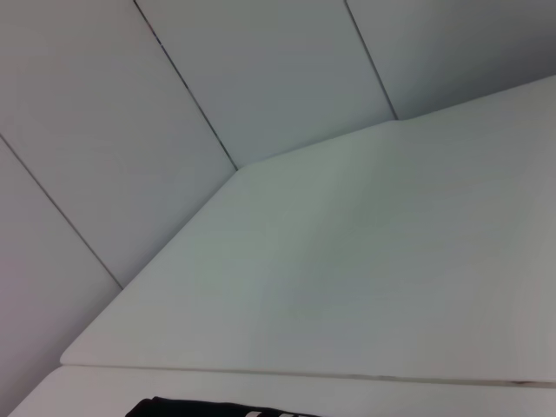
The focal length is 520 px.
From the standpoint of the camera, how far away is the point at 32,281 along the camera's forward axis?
2.793ft

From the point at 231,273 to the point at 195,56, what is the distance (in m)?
0.505

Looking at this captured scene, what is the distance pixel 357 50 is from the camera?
916 millimetres

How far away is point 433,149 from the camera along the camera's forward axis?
0.776 m

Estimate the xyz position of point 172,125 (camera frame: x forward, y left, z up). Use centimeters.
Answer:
(107.5, 22.6, 17.4)

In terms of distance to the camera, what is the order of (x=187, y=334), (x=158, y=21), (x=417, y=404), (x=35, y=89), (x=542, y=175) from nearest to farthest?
(x=417, y=404), (x=542, y=175), (x=187, y=334), (x=35, y=89), (x=158, y=21)

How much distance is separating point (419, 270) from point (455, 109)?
1.341 ft

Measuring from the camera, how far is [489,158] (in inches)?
26.44

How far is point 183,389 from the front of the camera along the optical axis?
0.581 metres

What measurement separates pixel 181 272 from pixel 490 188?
496mm

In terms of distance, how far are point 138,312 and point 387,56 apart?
58.6 centimetres

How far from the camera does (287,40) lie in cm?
95.5

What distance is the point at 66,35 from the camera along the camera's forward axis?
918 mm

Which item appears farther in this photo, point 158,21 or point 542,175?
point 158,21

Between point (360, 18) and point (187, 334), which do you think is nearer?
point (187, 334)

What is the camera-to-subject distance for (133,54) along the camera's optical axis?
1.017 m

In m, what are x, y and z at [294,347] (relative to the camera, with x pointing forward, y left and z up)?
(0.545, -0.011, -0.141)

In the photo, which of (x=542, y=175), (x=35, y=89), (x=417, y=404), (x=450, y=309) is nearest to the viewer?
(x=417, y=404)

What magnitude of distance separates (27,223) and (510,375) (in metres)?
0.746

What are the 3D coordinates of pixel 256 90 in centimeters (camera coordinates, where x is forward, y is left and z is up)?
(104.8, 5.3, 23.9)

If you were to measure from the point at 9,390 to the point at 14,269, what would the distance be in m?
0.185

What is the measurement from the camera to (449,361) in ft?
1.401

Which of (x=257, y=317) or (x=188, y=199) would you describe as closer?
(x=257, y=317)
